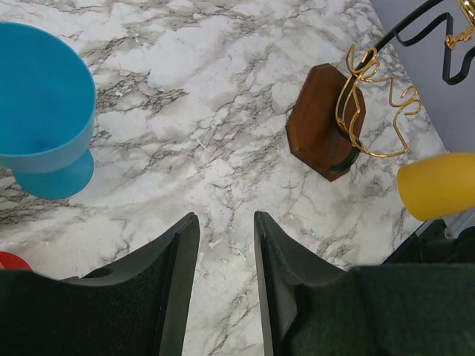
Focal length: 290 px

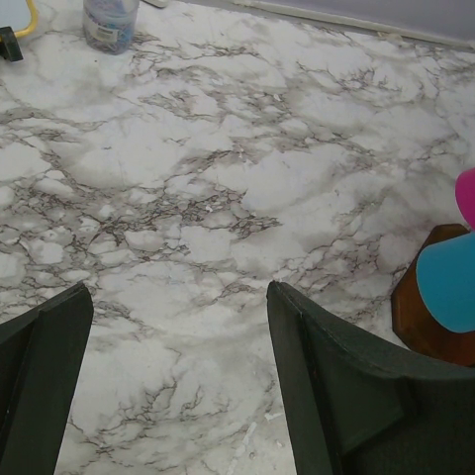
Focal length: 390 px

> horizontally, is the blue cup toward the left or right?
Right.
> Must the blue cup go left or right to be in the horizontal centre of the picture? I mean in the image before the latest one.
Right.
